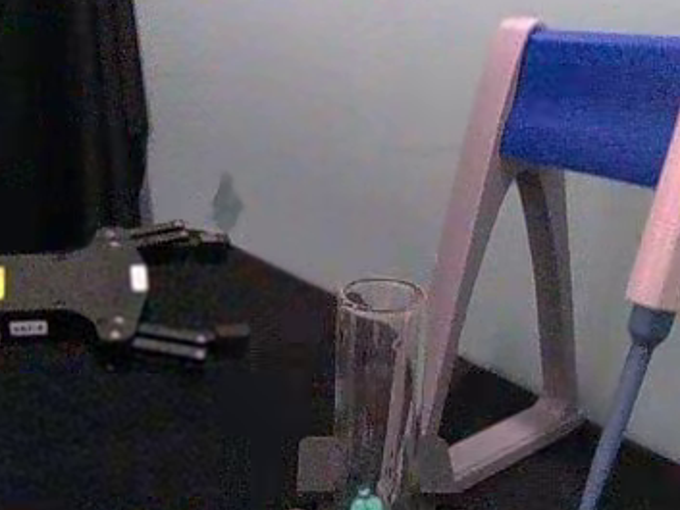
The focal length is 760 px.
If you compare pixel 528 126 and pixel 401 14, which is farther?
pixel 401 14

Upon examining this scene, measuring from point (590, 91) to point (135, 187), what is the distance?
0.79 meters

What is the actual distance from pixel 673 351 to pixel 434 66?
0.897 ft

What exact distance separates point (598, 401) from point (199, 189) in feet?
1.86

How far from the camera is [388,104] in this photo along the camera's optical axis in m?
0.64

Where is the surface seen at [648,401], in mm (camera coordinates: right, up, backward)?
(201, -95, -498)

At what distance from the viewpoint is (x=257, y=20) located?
2.503ft

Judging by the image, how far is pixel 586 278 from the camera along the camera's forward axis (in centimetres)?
51.8

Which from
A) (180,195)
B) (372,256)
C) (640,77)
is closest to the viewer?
(640,77)

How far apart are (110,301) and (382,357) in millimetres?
285

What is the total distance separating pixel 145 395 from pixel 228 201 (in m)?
0.37

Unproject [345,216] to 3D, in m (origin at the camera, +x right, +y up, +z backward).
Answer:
(0.005, 0.037, -0.718)

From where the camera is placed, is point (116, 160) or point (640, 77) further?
point (116, 160)

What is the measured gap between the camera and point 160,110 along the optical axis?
96.7cm

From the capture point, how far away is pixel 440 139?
60.2cm

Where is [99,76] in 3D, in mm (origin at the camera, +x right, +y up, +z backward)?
(-310, 231, -963)

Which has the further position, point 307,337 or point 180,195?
point 180,195

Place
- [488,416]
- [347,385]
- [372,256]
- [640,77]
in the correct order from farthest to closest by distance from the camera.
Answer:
[372,256] > [488,416] > [640,77] > [347,385]

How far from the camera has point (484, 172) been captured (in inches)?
15.56

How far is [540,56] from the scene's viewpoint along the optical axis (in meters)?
0.38

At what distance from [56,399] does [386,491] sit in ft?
1.51

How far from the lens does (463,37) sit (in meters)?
0.56

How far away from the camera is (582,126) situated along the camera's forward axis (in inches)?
14.23
